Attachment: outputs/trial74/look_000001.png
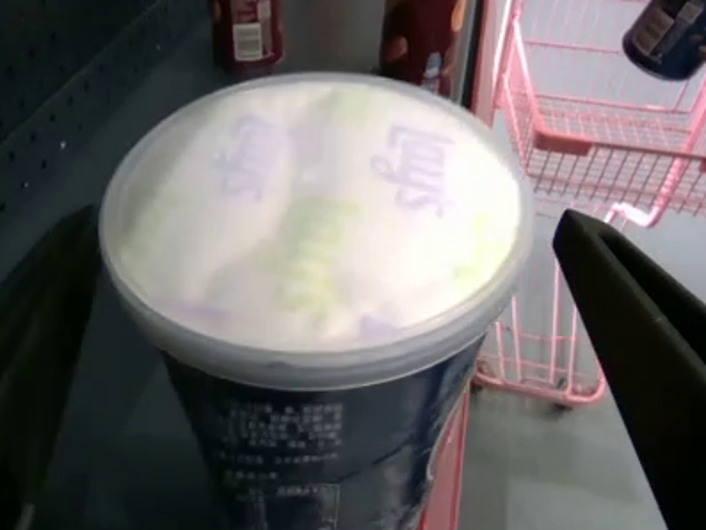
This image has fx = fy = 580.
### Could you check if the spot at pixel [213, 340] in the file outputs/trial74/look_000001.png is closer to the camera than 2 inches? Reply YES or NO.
NO

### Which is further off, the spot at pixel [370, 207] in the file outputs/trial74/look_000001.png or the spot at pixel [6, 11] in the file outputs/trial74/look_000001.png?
The spot at pixel [6, 11] in the file outputs/trial74/look_000001.png

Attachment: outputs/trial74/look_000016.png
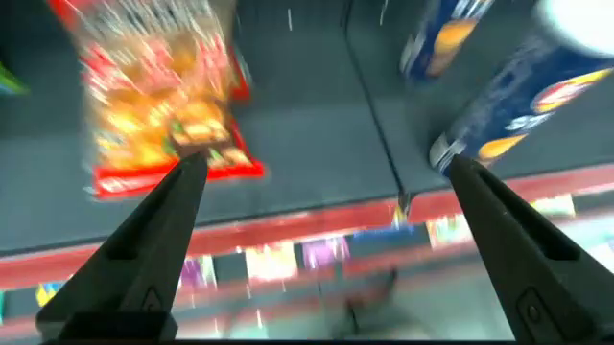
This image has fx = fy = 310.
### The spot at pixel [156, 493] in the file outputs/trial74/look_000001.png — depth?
10.1 inches

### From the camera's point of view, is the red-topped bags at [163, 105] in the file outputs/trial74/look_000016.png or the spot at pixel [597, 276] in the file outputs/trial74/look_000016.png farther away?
The red-topped bags at [163, 105] in the file outputs/trial74/look_000016.png

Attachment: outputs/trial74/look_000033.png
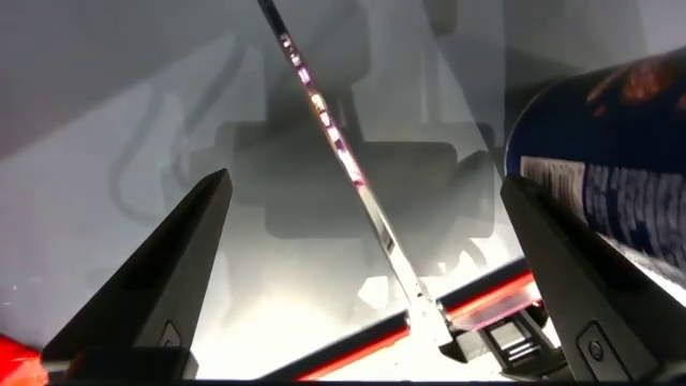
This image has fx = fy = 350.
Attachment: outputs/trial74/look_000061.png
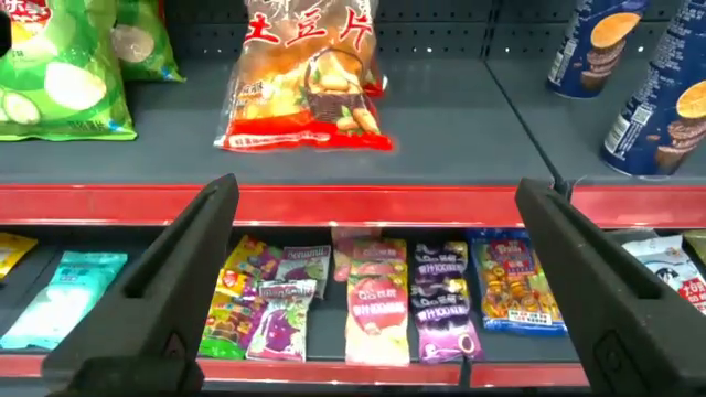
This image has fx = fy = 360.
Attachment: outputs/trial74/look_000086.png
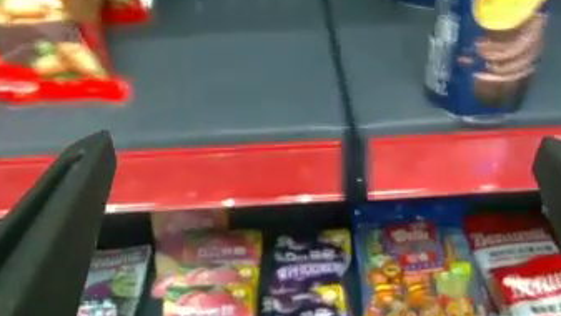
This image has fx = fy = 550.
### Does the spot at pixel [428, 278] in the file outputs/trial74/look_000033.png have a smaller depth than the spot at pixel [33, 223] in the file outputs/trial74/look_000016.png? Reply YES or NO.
YES

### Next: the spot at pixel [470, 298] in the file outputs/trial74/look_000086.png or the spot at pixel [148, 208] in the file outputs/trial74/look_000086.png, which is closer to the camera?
The spot at pixel [148, 208] in the file outputs/trial74/look_000086.png

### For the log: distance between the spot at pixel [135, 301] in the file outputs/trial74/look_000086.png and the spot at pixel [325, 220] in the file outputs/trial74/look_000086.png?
11.1 inches

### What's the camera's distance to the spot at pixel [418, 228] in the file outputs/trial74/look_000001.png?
3.7 inches

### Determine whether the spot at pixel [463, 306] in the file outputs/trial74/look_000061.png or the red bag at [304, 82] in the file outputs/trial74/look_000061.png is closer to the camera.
The red bag at [304, 82] in the file outputs/trial74/look_000061.png

